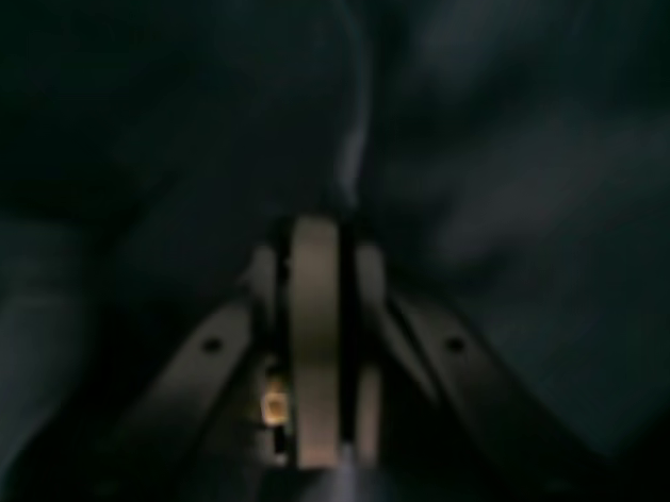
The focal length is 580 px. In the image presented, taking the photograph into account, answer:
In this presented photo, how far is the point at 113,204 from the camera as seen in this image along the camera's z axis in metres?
0.17

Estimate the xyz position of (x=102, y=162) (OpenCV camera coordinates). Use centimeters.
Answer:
(-6.9, -2.6, 17.7)

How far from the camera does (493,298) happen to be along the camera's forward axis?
0.16 m

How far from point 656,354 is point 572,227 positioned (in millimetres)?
41

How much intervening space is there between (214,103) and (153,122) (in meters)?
0.02

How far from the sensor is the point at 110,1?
0.17 m

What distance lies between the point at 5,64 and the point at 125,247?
2.67 inches

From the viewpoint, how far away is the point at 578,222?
6.13 inches

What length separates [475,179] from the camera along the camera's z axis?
15.8cm

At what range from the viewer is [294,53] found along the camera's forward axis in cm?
16.3

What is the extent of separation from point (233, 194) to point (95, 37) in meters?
0.06

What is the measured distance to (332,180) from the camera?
16.2 centimetres

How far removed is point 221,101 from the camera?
170 millimetres

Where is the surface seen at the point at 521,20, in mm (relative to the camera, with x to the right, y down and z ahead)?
(46, -57, 149)

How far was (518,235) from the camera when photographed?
0.519 ft

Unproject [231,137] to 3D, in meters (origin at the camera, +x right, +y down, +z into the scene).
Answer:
(-0.029, -0.032, 0.169)

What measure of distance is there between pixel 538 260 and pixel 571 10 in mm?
63

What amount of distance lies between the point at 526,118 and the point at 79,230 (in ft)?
0.43
